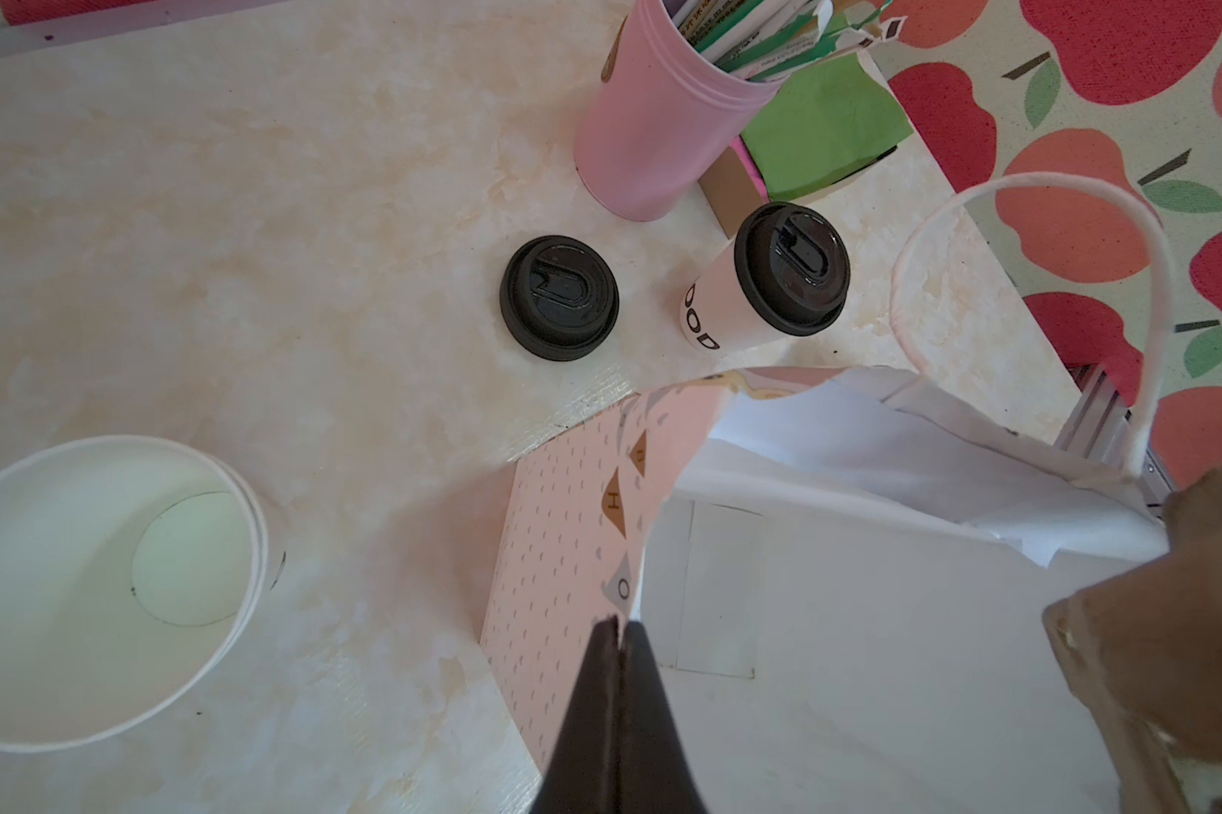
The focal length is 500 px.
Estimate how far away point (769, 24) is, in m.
0.29
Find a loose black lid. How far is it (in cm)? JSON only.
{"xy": [560, 297], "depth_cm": 35.9}
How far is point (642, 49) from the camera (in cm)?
30.4
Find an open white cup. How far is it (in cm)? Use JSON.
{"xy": [86, 587], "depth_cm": 21.0}
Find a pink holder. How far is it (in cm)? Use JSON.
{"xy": [656, 109], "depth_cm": 32.2}
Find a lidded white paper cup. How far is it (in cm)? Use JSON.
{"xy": [763, 287], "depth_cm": 32.3}
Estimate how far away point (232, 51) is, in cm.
33.9
